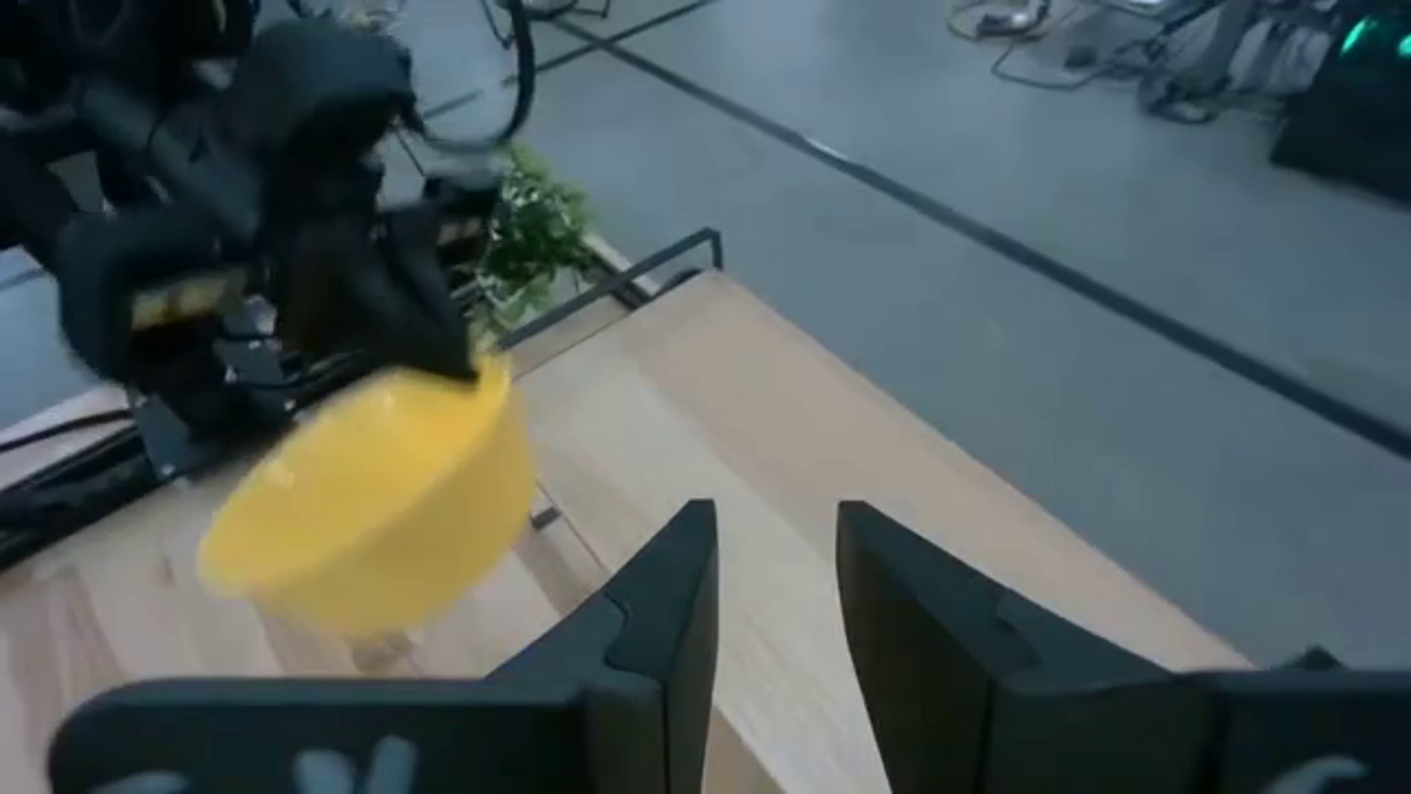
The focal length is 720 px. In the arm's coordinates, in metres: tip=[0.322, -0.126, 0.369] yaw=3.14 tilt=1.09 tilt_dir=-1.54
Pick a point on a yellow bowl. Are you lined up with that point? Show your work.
Yellow bowl: at (404, 528)
Where the gripper would land if lowered straight down: below the picture
Error right in the picture ≈ -0.107 m
Error up in the picture ≈ 0.057 m
Picture right, in the arm's axes = (cos(yaw), sin(yaw)) = (cos(3.14), sin(3.14)) = (-1.000, 0.002)
Picture up, in the arm's axes = (-sin(yaw), cos(yaw)) = (-0.002, -1.000)
Move = error right × picture right + error up × picture up = -0.107 × (-1.000, 0.002) + 0.057 × (-0.002, -1.000) = (0.107, -0.057) m
Target = tip + move = (0.322, -0.126) + (0.107, -0.057) = (0.429, -0.183) m
Distance to move = √(0.107² + (-0.057)²) = 0.121 m
Lined up (within 0.02 m)? 0.121 ≥ 0.02, so no
